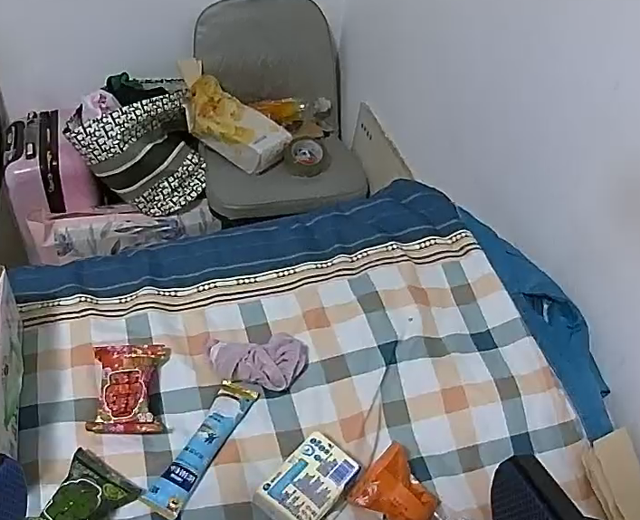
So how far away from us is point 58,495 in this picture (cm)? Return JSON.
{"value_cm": 45.7}

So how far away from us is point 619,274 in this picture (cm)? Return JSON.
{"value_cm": 65.6}

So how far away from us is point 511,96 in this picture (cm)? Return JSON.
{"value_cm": 84.3}

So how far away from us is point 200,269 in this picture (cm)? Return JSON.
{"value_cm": 73.6}

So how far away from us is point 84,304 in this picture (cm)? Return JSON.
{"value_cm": 66.8}

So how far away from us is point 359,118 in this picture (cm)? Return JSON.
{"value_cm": 148.8}

